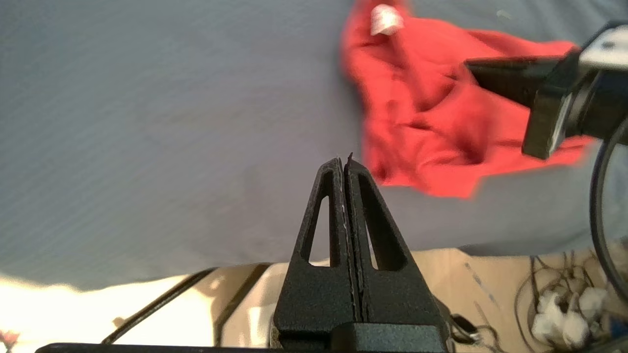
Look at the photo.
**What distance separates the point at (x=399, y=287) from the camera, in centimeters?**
About 7.7 centimeters.

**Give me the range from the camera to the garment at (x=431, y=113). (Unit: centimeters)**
Looks like 26.3 centimeters.

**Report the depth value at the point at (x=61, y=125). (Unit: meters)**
The depth is 0.231 meters.

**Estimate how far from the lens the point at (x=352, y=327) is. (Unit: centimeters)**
About 6.3 centimeters.

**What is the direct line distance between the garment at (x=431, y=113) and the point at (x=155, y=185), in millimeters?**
It's about 231 millimeters.

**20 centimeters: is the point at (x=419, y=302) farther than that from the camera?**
No.

